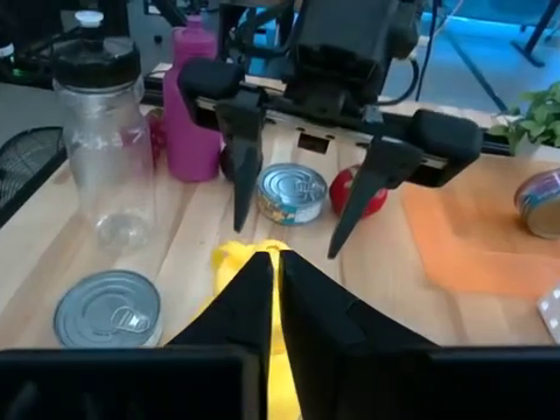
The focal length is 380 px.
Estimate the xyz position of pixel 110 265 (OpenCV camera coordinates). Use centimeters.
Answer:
(-17.4, 5.7, 37.4)

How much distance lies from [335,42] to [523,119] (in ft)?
1.581

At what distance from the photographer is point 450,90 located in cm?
315.4

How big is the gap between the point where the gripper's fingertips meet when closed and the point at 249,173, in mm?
134

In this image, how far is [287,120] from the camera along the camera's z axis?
253mm

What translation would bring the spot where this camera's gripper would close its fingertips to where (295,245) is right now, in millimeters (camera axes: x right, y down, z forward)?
(16, 23, 325)

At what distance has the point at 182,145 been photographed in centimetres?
46.0

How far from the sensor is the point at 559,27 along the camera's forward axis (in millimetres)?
4447

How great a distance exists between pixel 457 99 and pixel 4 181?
3.053m

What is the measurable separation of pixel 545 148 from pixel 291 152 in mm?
349

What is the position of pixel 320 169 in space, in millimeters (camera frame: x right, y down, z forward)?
(57, -58, 558)

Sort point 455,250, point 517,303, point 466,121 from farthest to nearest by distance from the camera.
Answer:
point 455,250, point 517,303, point 466,121

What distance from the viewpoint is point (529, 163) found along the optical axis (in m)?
0.573

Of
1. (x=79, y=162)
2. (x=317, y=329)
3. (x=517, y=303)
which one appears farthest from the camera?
(x=517, y=303)

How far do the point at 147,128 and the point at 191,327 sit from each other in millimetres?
303

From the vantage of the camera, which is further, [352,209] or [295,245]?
[295,245]

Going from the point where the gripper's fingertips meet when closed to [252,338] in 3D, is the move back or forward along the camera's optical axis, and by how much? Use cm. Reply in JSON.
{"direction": "back", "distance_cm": 4.9}

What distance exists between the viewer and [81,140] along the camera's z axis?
0.295m

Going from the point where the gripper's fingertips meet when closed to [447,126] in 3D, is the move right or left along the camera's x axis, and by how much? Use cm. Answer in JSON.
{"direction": "right", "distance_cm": 9.5}

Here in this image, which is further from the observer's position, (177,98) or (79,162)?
(177,98)

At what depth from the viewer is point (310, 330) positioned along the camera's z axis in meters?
0.074

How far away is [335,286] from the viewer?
3.27 inches

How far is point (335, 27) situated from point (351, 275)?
0.278m

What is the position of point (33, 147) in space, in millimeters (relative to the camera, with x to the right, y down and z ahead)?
(-717, -182, 1034)

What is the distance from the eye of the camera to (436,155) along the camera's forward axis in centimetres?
23.4

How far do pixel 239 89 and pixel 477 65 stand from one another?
4117mm

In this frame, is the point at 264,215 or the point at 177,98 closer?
the point at 177,98
